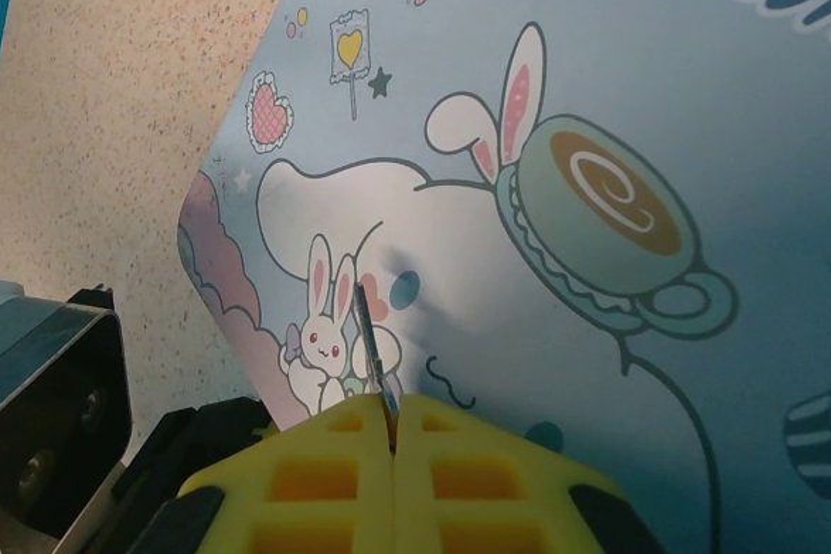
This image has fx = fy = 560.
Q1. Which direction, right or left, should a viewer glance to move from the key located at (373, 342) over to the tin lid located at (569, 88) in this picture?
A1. right

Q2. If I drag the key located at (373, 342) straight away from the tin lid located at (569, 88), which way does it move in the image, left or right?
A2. left

